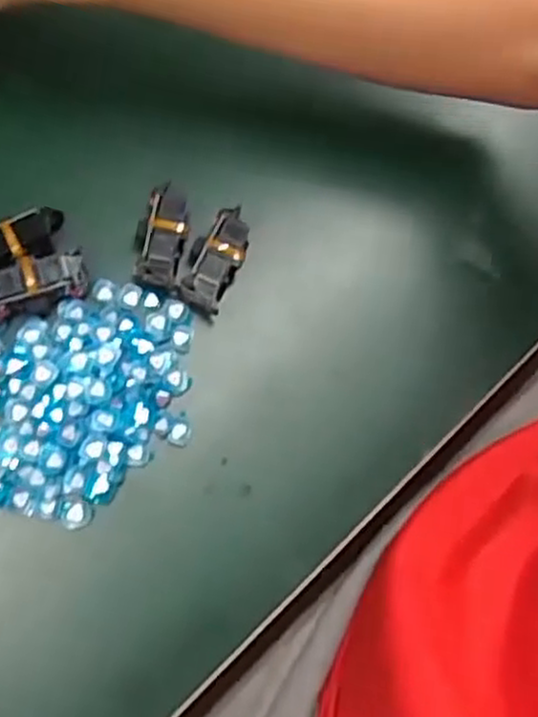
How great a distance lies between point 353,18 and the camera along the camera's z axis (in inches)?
12.90

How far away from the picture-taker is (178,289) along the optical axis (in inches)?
13.97

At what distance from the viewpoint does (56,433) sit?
1.077 feet

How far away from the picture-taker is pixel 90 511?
0.329 metres

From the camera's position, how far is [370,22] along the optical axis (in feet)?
1.078

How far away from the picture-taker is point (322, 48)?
1.118ft

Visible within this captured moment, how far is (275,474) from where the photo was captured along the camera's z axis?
651 mm

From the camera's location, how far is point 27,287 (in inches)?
13.11

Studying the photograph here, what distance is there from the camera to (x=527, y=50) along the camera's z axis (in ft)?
1.075
